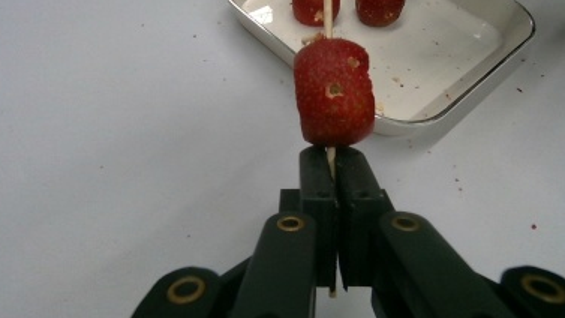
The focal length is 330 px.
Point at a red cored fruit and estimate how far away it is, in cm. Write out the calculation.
Pixel: (379, 0)
Edge pixels: (355, 0), (405, 0)
Size in the image = 405 − 355 = 50 px
True size ≈ 2.9 cm
Distance from the camera = focal length × true size ÷ size in the image = 330 × 2.9 ÷ 50 = 19.1 cm
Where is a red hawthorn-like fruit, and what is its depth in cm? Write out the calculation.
Pixel: (333, 84)
Edge pixels: (329, 40), (339, 146)
Size in the image = √((339 − 329)² + (146 − 40)²) = 106 px
True size ≈ 2.8 cm
Distance from the camera = focal length × true size ÷ size in the image = 330 × 2.8 ÷ 106 = 8.7 cm
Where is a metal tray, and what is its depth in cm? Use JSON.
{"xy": [444, 54], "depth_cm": 19.6}
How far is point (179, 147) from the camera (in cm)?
14.9
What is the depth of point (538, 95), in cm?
18.9
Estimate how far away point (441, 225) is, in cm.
13.9
